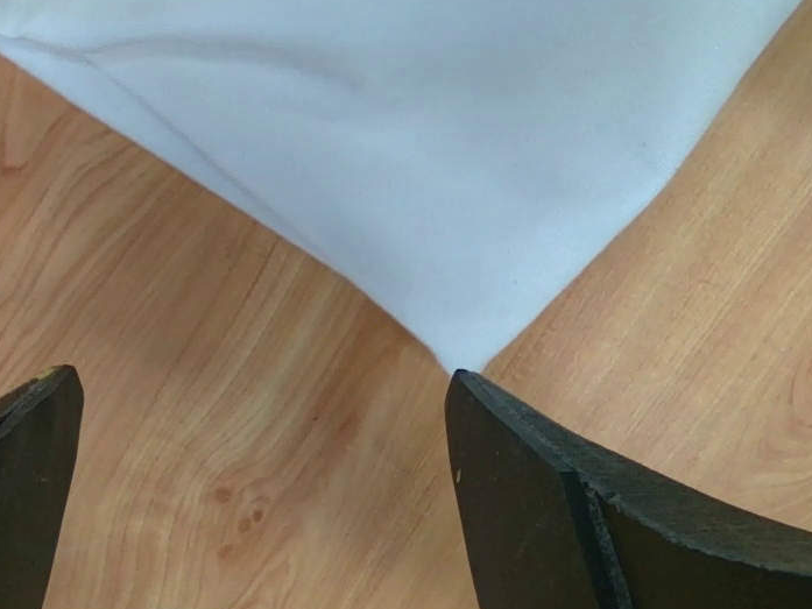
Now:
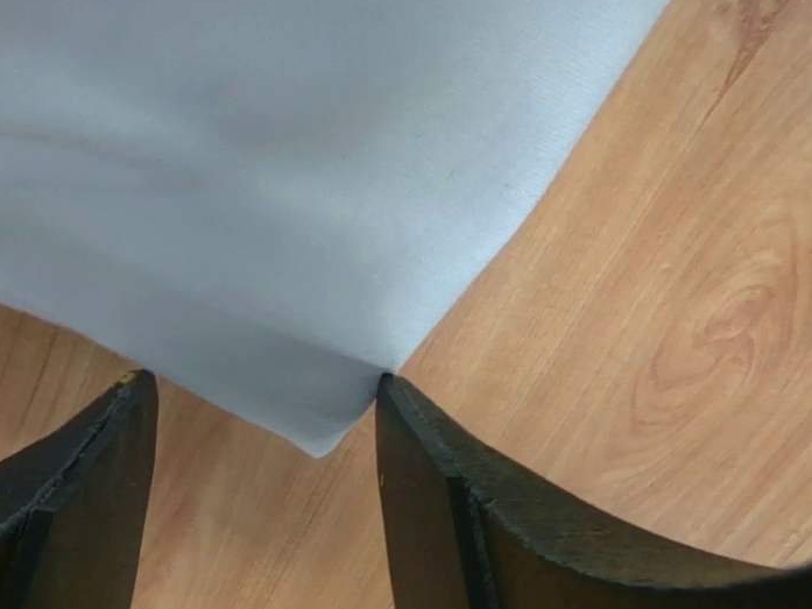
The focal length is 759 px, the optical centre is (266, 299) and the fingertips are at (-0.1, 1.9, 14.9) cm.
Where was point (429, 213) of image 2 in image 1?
[575, 164]
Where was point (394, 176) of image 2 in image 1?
[547, 123]
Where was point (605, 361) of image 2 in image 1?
[761, 347]
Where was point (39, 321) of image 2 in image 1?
[265, 230]
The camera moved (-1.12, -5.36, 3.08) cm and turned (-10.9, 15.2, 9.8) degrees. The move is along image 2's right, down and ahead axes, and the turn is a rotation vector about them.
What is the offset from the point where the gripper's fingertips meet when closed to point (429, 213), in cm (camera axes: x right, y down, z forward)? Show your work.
Match in image 1: (575, 164)
Lens distortion: small
Without the rotation = (575, 164) rotated by (10.9, -15.2, -9.8) degrees = (331, -12)
Disparity in y = -12 − 213 = -225 px
Pixels from centre = -12 − 299 = -311 px
Depth = (focal length × move down − pixels from centre × move ahead) ÷ disparity = (759 × (-5.36) − (-311) × 3.08) ÷ (-225) = (-4068.24 − (-957.88)) ÷ (-225) = -3110.36 ÷ (-225) = 13.8 cm
Right of the camera = (x − centre x) × depth ÷ focal length = (429 − 266) × 13.8 ÷ 759 = 3.0 cm
Down from the camera = (y − centre y) × depth ÷ focal length = (213 − 299) × 13.8 ÷ 759 = -1.6 cm
From the fingertips = (right, down, depth) − fingertips = (3.0, -1.6, 13.8) − (-0.1, 1.9, 14.9) = (3.1, -3.5, -1.1) cm
Is that point where the fingertips would close? no
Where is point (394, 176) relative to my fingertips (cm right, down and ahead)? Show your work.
Match in image 1: (547, 123)
Lens distortion: small
Without the rotation = (547, 123) rotated by (10.9, -15.2, -9.8) degrees = (299, -53)
Disparity in y = -53 − 176 = -229 px
Pixels from centre = -53 − 299 = -352 px
Depth = (focal length × move down − pixels from centre × move ahead) ÷ disparity = (759 × (-5.36) − (-352) × 3.08) ÷ (-229) = (-4068.24 − (-1084.16)) ÷ (-229) = -2984.08 ÷ (-229) = 13.0 cm
Right of the camera = (x − centre x) × depth ÷ focal length = (394 − 266) × 13.0 ÷ 759 = 2.2 cm
Down from the camera = (y − centre y) × depth ÷ focal length = (176 − 299) × 13.0 ÷ 759 = -2.1 cm
From the fingertips = (right, down, depth) − fingertips = (2.2, -2.1, 13.0) − (-0.1, 1.9, 14.9) = (2.3, -4.0, -1.9) cm
Is that point where the fingertips would close? no
